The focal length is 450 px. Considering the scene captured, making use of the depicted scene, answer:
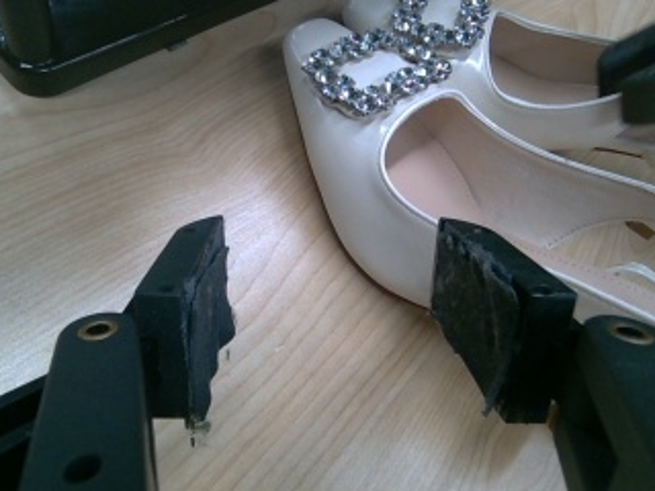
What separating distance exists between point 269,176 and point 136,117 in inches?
2.34

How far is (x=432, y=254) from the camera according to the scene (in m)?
0.16

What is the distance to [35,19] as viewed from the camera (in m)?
0.14

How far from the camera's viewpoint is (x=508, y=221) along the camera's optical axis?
0.20 m

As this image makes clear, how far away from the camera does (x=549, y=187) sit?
180 millimetres

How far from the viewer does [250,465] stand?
5.54 inches

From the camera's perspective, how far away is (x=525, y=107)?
0.21 metres

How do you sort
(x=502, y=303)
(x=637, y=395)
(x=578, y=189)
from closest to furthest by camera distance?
(x=637, y=395)
(x=502, y=303)
(x=578, y=189)

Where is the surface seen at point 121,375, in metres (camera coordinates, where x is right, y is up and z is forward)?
(-0.028, -0.018, 0.059)

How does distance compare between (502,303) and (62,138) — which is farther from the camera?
(62,138)

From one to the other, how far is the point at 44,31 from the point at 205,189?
0.08m

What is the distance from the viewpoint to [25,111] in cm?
15.8

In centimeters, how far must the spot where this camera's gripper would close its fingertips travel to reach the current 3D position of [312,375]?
6.7

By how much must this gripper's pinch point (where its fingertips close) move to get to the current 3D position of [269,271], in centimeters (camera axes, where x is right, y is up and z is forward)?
(-2.2, -0.8, 5.9)

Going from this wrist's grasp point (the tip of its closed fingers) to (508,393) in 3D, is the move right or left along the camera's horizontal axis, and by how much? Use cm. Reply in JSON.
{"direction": "right", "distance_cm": 3.1}

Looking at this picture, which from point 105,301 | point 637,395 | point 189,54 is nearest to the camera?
point 637,395

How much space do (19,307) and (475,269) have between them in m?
0.13

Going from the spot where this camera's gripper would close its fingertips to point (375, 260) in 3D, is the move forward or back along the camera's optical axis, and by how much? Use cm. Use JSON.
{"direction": "forward", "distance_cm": 5.9}

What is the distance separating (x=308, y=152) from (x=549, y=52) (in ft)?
0.54

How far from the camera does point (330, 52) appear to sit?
7.03 inches

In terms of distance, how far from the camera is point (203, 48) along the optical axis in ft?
0.67

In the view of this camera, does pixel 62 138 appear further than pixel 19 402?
Yes

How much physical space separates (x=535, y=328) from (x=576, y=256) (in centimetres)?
19.2

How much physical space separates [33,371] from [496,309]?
0.427 ft

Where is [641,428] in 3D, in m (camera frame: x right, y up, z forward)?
(0.036, -0.021, 0.054)

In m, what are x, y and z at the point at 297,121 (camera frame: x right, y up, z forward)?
(-0.014, 0.058, 0.207)

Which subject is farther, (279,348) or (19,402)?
(279,348)
